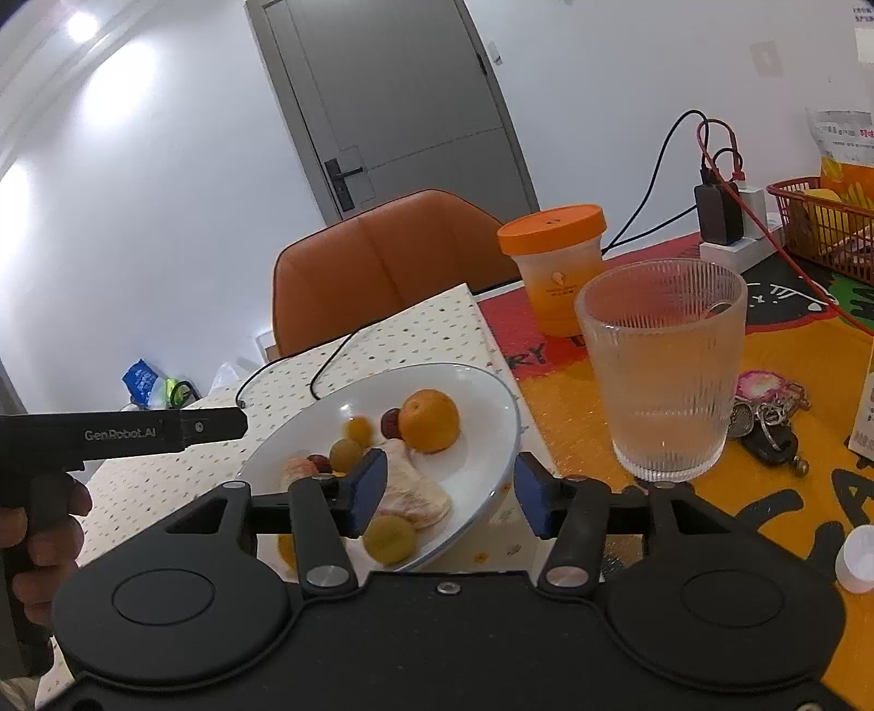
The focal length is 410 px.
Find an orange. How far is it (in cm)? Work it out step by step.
Position in the image: (429, 420)
Endpoints: (427, 388), (430, 453)
Size in the image = √((430 − 427)² + (453 − 388)²) = 65 px
Real size ≈ 4.3 cm
Distance = focal length × real size / size in the image = 410 × 4.3 / 65 = 27.1 cm
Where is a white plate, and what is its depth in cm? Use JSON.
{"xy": [492, 400], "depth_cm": 25.7}
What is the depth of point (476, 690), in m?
0.04
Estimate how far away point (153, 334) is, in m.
1.68
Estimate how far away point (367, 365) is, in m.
0.45
